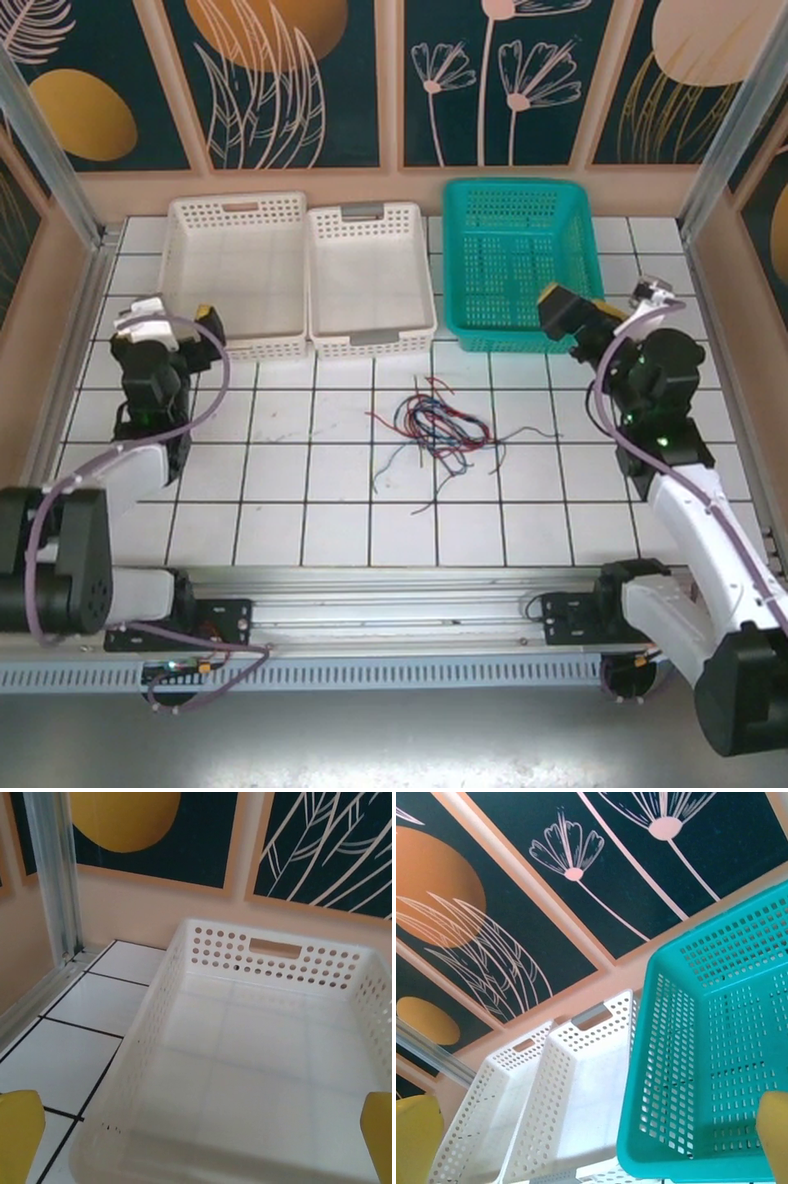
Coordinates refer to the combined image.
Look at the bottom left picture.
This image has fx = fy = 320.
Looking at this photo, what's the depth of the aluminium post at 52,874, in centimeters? 45.0 cm
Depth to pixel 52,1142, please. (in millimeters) 253 mm
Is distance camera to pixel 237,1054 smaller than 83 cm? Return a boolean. True
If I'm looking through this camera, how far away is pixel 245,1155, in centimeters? 25.8 cm
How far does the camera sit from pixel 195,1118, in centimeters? 28.1 cm
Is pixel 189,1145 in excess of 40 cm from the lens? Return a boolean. False
